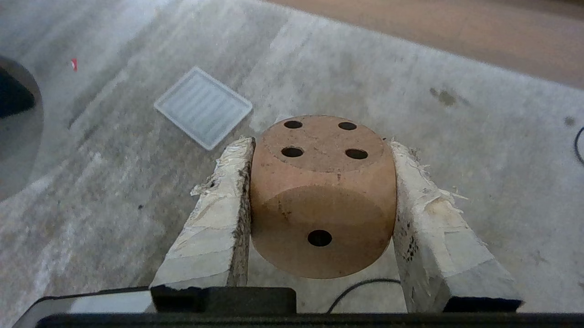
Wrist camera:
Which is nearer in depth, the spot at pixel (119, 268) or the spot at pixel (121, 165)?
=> It's the spot at pixel (119, 268).
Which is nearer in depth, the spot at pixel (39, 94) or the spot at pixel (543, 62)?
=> It's the spot at pixel (543, 62).
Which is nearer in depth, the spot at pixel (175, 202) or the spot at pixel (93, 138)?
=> It's the spot at pixel (175, 202).
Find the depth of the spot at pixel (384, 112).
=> It's 778 mm away.
